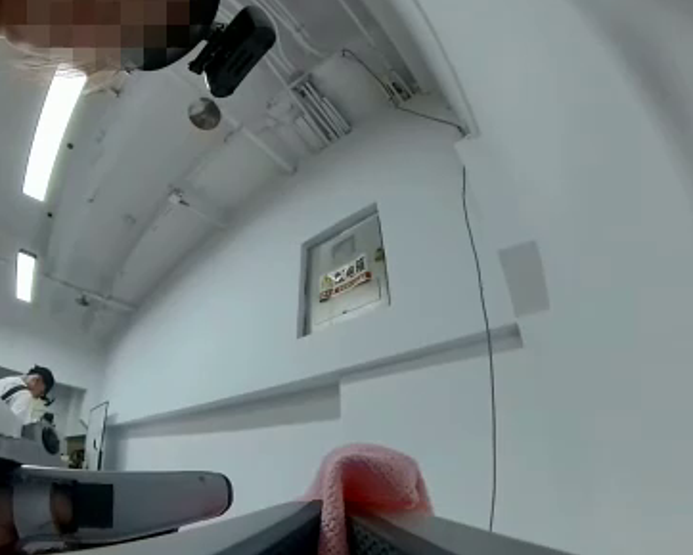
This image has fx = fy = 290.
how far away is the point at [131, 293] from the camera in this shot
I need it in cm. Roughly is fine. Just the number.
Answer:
317
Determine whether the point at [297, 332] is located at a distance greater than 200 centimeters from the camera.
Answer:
No.
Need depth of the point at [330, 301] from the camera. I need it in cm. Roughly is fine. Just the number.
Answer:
130
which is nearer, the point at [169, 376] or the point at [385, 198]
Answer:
point at [385, 198]
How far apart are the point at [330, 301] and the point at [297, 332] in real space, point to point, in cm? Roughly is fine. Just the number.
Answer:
20
